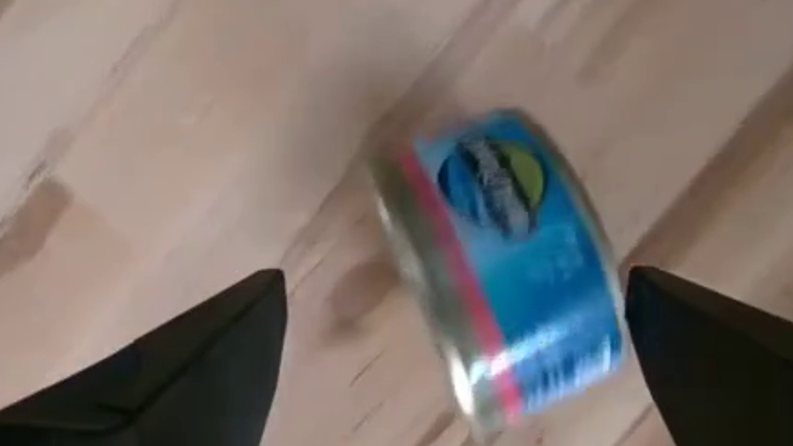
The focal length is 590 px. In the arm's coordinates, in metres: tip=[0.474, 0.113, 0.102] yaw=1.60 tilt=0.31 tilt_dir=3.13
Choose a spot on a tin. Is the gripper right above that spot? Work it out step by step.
Tin: at (507, 273)
Going straight down, the gripper lands at: (436, 229)
Offset right in the image ≈ 0.013 m
Offset up in the image ≈ -0.003 m
Image right, in the arm's axes = (cos(yaw), sin(yaw)) = (cos(1.60), sin(1.60)) = (-0.029, 1.000)
Image up, in the arm's axes = (-sin(yaw), cos(yaw)) = (-1.000, -0.029)
Move = offset right × image right + offset up × image up = 0.013 × (-0.029, 1.000) + (-0.003) × (-1.000, -0.029) = (0.003, 0.013) m
New position = tip + move = (0.474, 0.113) + (0.003, 0.013) = (0.477, 0.126) m
Length of the move = √(0.003² + 0.013²) = 0.013 m
Lined up (within 0.02 m)? 0.013 < 0.02, so yes
